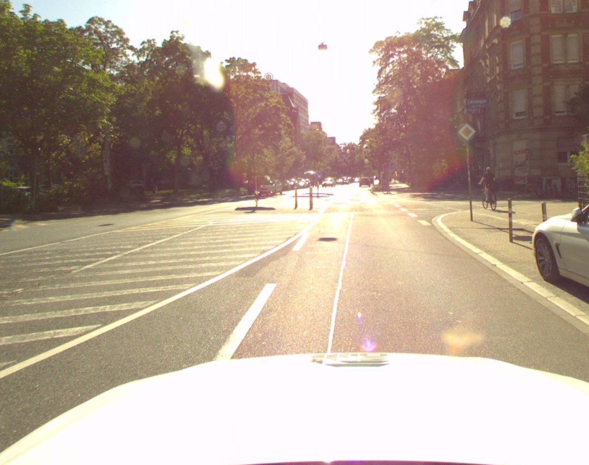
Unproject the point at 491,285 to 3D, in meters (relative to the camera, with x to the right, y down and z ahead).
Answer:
(2.69, 0.71, 6.30)

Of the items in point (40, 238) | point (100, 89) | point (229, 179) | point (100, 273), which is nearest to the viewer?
point (100, 273)

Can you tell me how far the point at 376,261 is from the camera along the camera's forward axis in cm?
830

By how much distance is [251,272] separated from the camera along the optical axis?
7737mm

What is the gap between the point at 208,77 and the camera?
4389 centimetres

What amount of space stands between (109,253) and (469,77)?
4374 cm

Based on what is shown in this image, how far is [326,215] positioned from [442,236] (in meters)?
7.35

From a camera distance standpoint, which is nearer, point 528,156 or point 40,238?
point 40,238

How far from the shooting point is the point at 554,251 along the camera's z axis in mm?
6172

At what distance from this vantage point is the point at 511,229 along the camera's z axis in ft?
38.3

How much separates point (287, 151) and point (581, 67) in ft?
149

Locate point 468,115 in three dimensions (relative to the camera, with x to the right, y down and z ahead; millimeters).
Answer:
(18125, -11992, 46529)

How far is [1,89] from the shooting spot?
24.2 m

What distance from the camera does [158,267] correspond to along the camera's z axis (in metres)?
8.37

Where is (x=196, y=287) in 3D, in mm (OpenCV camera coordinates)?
(-1305, 717, 6822)

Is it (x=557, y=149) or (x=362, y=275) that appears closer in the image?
(x=362, y=275)

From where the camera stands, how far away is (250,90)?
2109 inches

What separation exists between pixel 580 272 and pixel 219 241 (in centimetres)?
797

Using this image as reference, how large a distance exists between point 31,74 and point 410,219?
23087 millimetres

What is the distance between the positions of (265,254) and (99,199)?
31596 mm

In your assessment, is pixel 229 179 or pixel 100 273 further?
pixel 229 179

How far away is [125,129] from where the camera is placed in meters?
40.9

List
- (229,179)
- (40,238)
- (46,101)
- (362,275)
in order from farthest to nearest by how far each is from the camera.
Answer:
(229,179) > (46,101) > (40,238) > (362,275)
